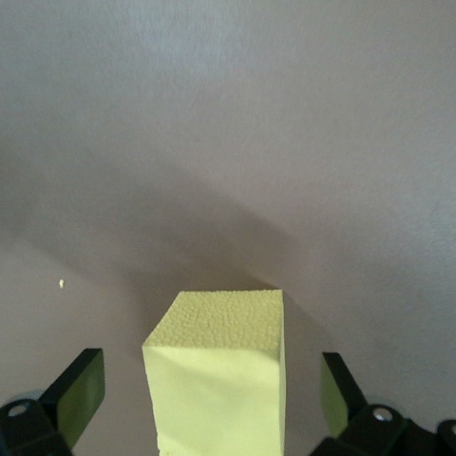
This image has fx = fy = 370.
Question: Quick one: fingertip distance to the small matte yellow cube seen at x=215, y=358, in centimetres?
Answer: approx. 1.1 centimetres

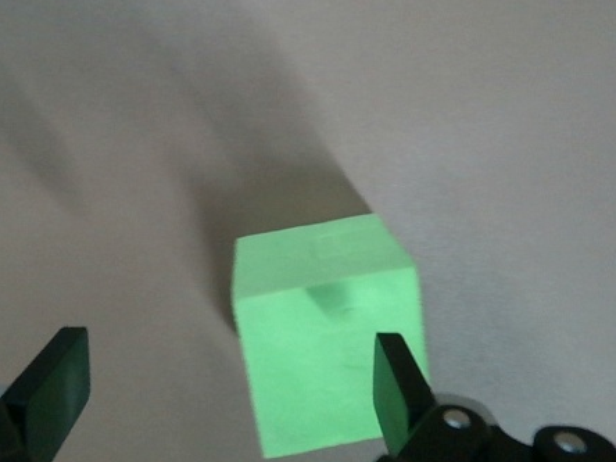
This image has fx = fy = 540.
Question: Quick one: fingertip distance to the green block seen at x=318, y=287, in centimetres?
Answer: approx. 3.6 centimetres

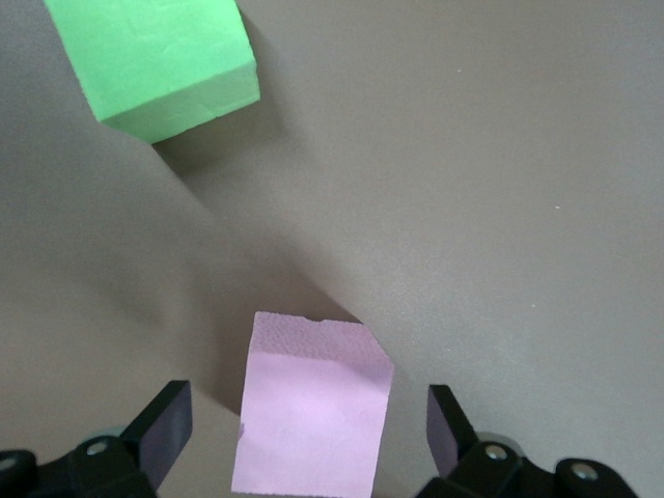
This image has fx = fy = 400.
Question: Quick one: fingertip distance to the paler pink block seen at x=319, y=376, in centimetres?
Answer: approx. 1.5 centimetres

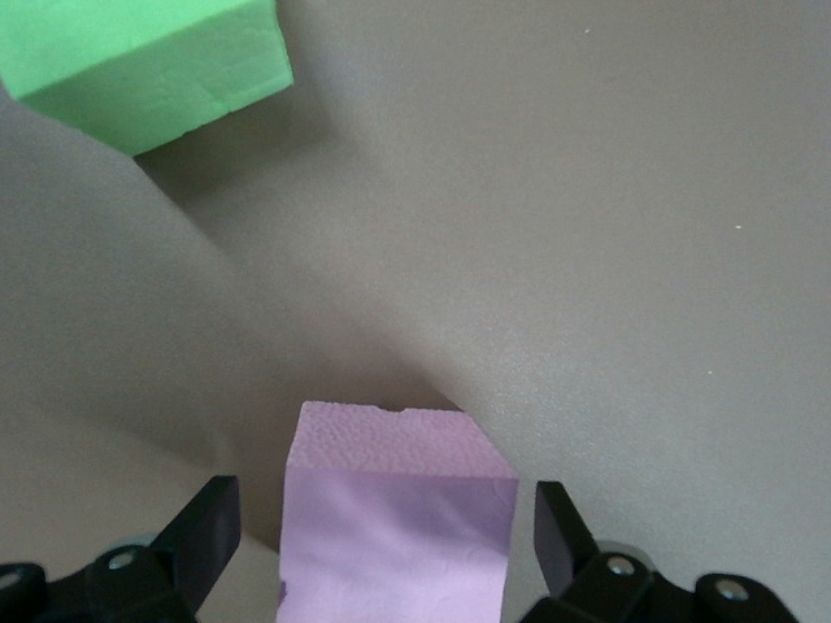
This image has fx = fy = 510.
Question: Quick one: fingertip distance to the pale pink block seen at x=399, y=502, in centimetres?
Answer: approx. 4.4 centimetres

